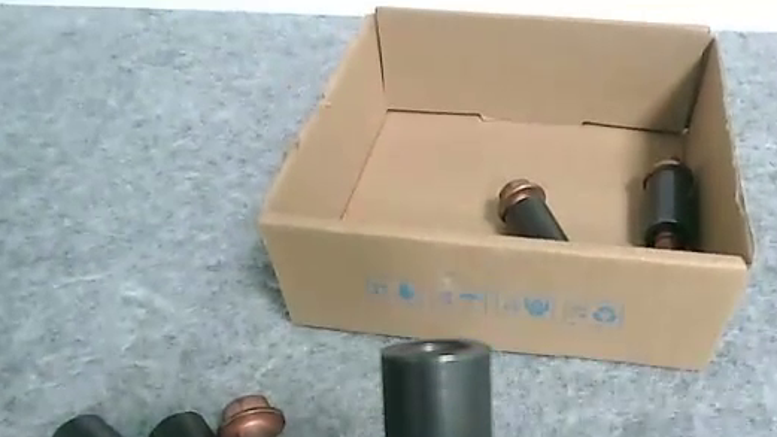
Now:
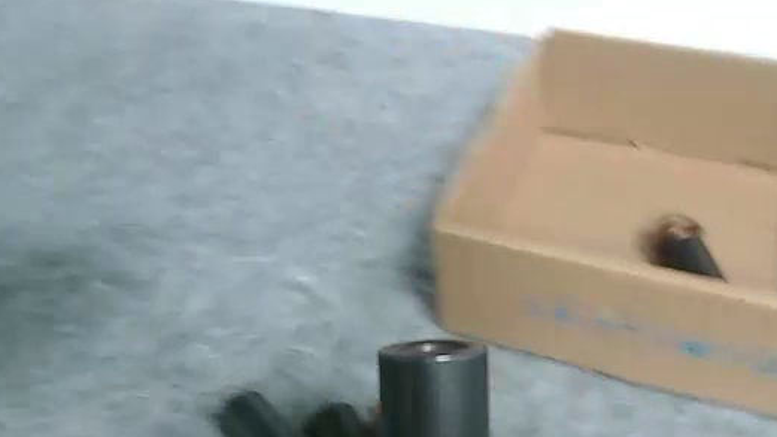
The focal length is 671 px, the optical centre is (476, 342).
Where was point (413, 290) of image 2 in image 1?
[265, 288]
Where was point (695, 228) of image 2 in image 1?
[536, 191]
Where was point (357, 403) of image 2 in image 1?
[205, 412]
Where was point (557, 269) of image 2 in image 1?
[388, 247]
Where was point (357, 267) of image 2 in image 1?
[200, 272]
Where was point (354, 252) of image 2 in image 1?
[196, 257]
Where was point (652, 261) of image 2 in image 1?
[500, 229]
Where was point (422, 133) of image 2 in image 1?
[262, 126]
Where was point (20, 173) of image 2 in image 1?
out of view
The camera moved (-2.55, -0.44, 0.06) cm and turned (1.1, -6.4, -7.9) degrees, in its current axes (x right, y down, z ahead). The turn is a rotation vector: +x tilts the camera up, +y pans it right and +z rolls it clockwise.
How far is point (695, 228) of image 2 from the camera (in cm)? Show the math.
Match in image 1: (536, 191)
Lens distortion: small
Corrected for the turn = (536, 191) rotated by (-1.1, 6.4, 7.9) degrees = (632, 217)
Disparity in x = 632 - 695 = -63 px
Pixels from centre = 632 - 476 = 156 px
Depth = (focal length * move right - pixels from centre * move ahead) / disparity = (671 * (-2.55) - 156 * 0.06) / (-63) = (-1711.05 - 9.36) / (-63) = -1720.41 / (-63) = 27.3 cm
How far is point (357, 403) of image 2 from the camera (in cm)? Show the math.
Match in image 1: (205, 412)
Lens distortion: small
Corrected for the turn = (205, 412) rotated by (-1.1, 6.4, 7.9) degrees = (281, 391)
Disparity in x = 281 - 357 = -76 px
Pixels from centre = 281 - 476 = -195 px
Depth = (focal length * move right - pixels from centre * move ahead) / disparity = (671 * (-2.55) - (-195) * 0.06) / (-76) = (-1711.05 - (-11.7)) / (-76) = -1699.35 / (-76) = 22.4 cm
